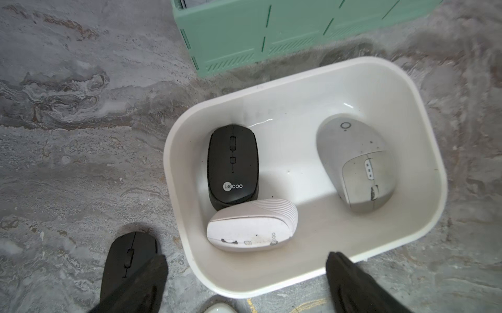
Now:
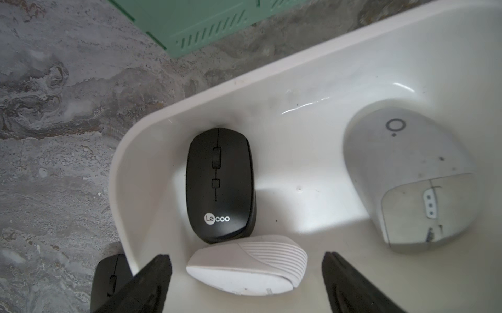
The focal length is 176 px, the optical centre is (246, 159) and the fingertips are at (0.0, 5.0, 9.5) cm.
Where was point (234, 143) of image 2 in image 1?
[245, 134]
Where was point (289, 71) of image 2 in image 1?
[286, 85]
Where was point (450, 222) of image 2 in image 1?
[382, 182]
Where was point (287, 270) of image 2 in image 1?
[287, 216]
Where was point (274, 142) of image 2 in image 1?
[271, 138]
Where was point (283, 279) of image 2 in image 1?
[284, 224]
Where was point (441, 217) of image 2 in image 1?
[376, 179]
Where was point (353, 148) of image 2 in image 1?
[322, 140]
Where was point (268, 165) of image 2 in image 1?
[266, 155]
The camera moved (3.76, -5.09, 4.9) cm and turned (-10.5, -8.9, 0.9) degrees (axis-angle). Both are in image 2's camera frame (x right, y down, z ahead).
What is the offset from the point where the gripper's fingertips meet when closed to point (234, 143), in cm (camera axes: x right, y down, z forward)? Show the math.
Match in image 1: (245, 134)
Lens distortion: small
Without the rotation = (245, 134) rotated by (10.5, 8.9, -0.9) degrees = (273, 99)
Parallax in y = 99 - 143 = -44 px
Pixels from centre = 99 - 159 = -60 px
Depth = (focal length * move down - pixels from centre * move ahead) / parallax = (176 * (-5.09) - (-60) * 4.9) / (-44) = (-895.84 - (-294)) / (-44) = -601.84 / (-44) = 13.7 cm
Right of the camera = (x - centre x) * depth / focal length = (234 - 246) * 13.7 / 176 = -0.9 cm
Down from the camera = (y - centre y) * depth / focal length = (143 - 159) * 13.7 / 176 = -1.2 cm
Offset = (right, down, depth) - fingertips = (-0.9, -1.2, 13.7) - (0.0, 5.0, 9.5) = (-0.9, -6.2, 4.2) cm
Is that point where the fingertips would close? no
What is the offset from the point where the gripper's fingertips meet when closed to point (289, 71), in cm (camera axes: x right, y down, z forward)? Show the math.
Match in image 1: (286, 85)
Lens distortion: small, but non-square pixels can throw off triangulation
Estimated depth ~ 9.3 cm
Right of the camera ~ 2.3 cm
Down from the camera ~ -4.4 cm
Offset = (right, down, depth) - fingertips = (2.3, -4.4, 9.3) - (0.0, 5.0, 9.5) = (2.3, -9.4, -0.2) cm
Is that point where the fingertips would close? no
